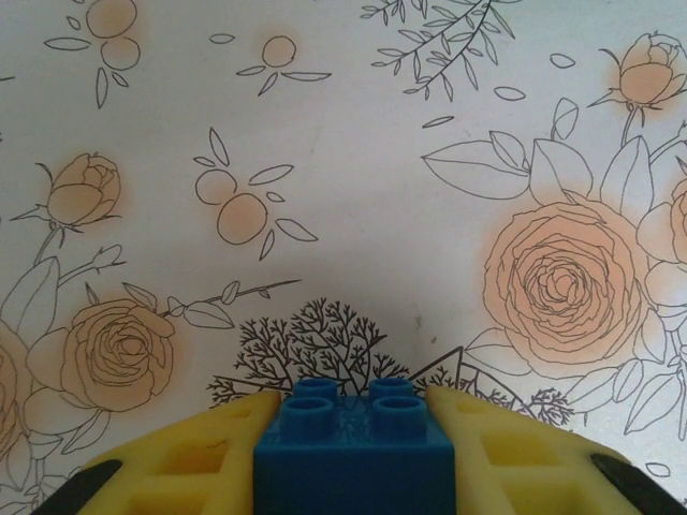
Question: Given point (74, 180) and the small blue plastic lego brick at (353, 467), return the one closer to the camera.
Answer: small blue plastic lego brick at (353, 467)

Question: Given point (590, 321) and point (581, 459), return the one closer to the camera.
Answer: point (581, 459)

Question: Report the depth value at point (88, 64). Report lengths in cm. Round it. Number only.
Answer: 10

Question: Give me the depth of point (616, 307). Report lengths in cm. Round it. Number only.
Answer: 10

Question: Estimate how far point (74, 180) lies from the small blue plastic lego brick at (353, 467) in the physical scene. Report lengths in cm. Round it. Number only.
Answer: 9

Question: I'm wondering how far point (88, 64) is from point (156, 409). Report lengths in cm. Round it. Number only.
Answer: 9

Question: I need to know: is point (350, 254) over 20 cm from the camera?
Answer: nope

Question: What's the 3D distance point (350, 254) to point (590, 321), in cm? Round it. Number only.
Answer: 6

